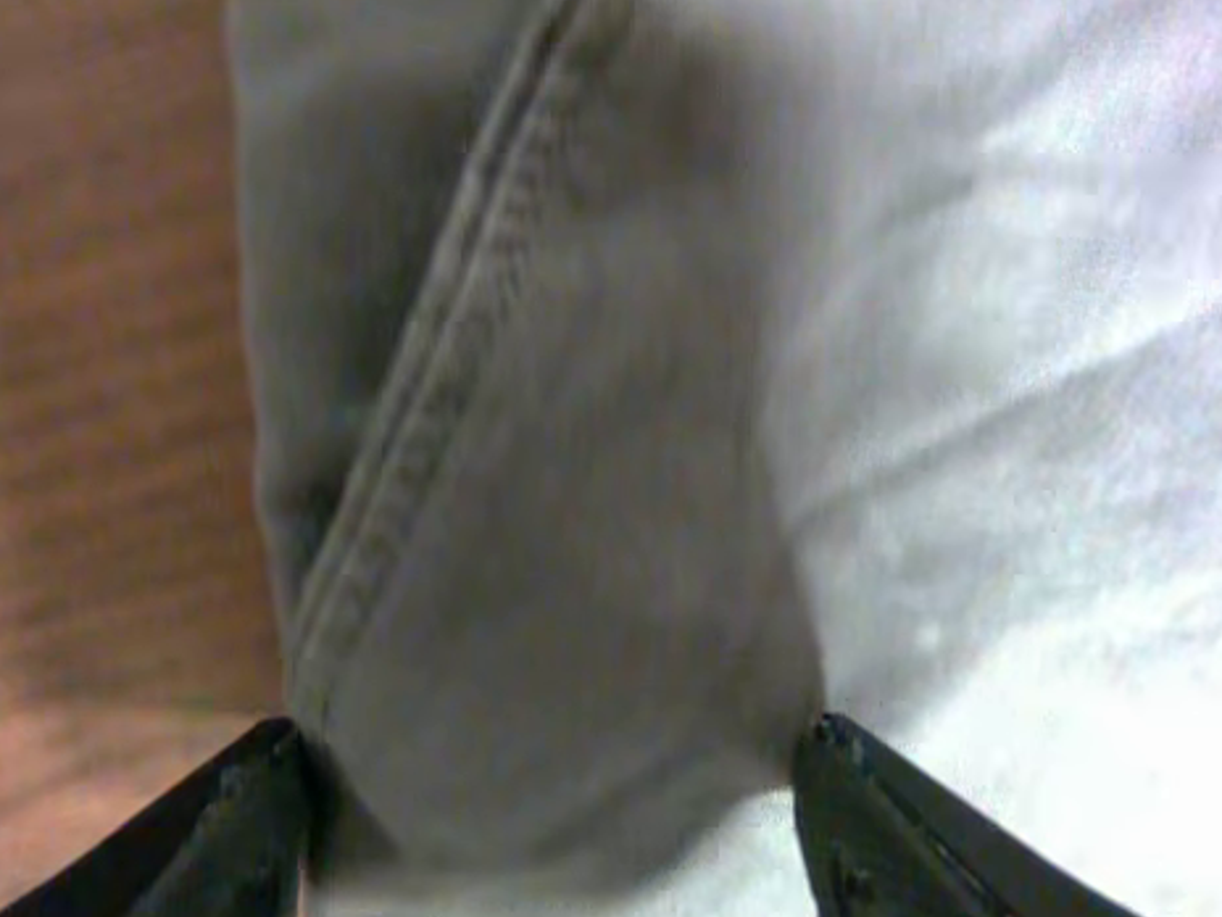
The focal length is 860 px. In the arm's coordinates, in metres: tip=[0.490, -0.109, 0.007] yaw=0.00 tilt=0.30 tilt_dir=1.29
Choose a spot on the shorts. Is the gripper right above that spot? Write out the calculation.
Shorts: pixel (578, 512)
Spot straight below the gripper: (541, 717)
Gap right in the image ≈ 0.005 m
Gap up in the image ≈ 0.026 m
Image right, in the arm's axes = (cos(yaw), sin(yaw)) = (cos(0.00), sin(0.00)) = (1.000, 0.000)
Image up, in the arm's axes = (-sin(yaw), cos(yaw)) = (0.000, 1.000)
Move = gap right × image right + gap up × image up = 0.005 × (1.000, 0.000) + 0.026 × (0.000, 1.000) = (0.005, 0.026) m
Goal = tip + move = (0.490, -0.109) + (0.005, 0.026) = (0.495, -0.083) m
Length of the move = √(0.005² + 0.026²) = 0.026 m
Lined up (within 0.02 m)? 0.026 ≥ 0.02, so no
